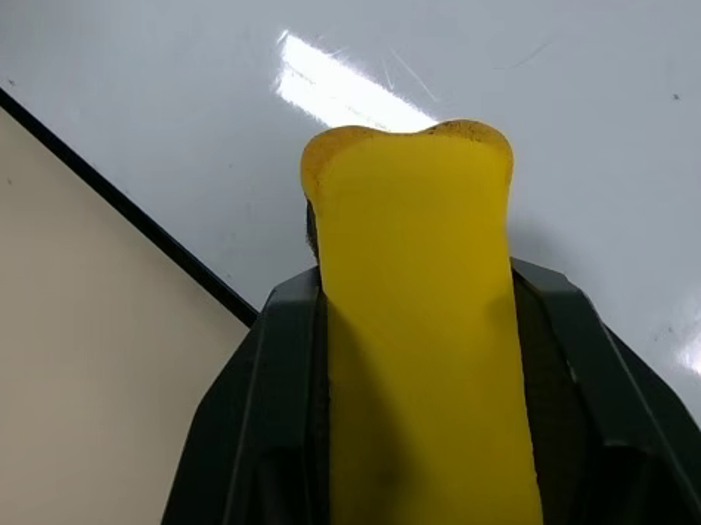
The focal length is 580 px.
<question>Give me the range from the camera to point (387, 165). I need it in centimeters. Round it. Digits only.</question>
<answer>9</answer>
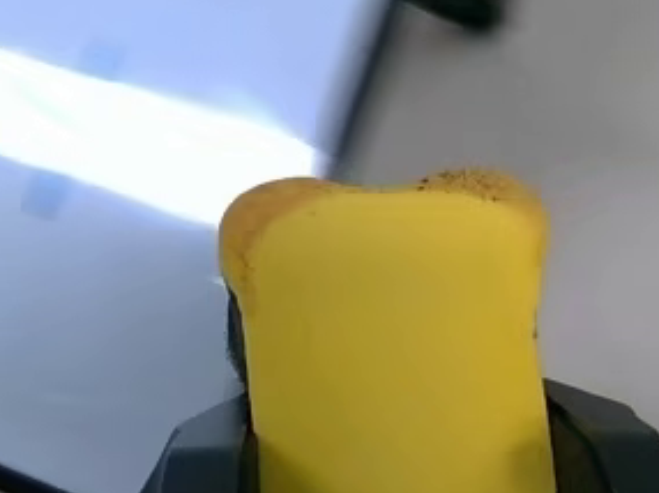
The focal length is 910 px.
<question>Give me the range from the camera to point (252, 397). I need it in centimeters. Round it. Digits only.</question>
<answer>8</answer>
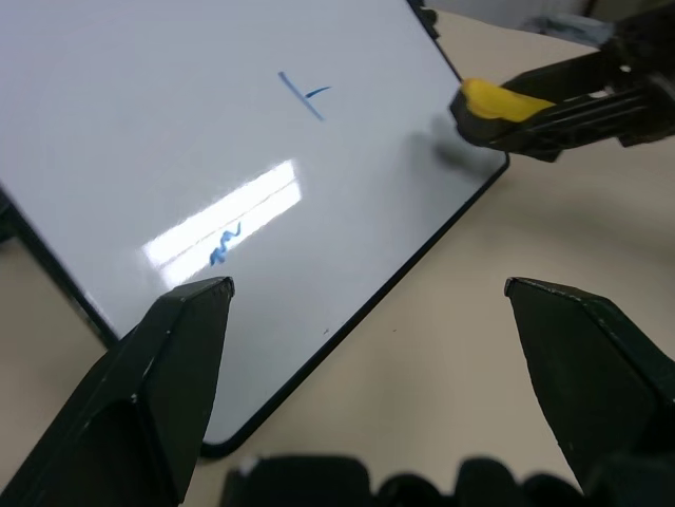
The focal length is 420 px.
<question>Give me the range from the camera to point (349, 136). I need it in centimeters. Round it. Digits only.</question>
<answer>22</answer>
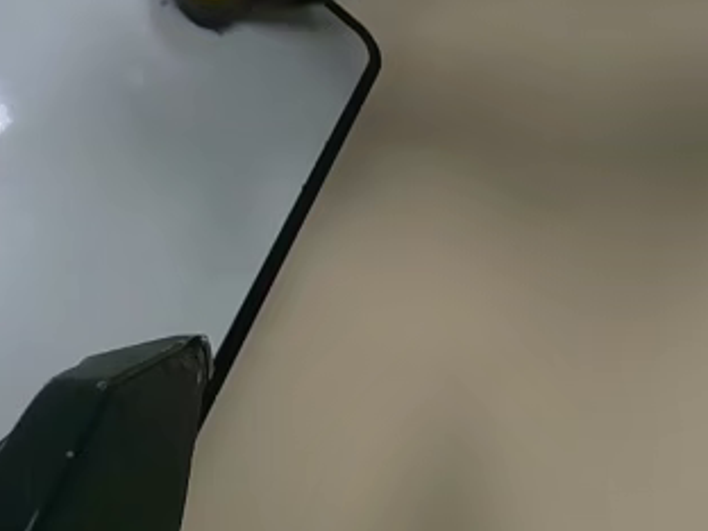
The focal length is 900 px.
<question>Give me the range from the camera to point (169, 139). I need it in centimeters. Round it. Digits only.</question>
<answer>23</answer>
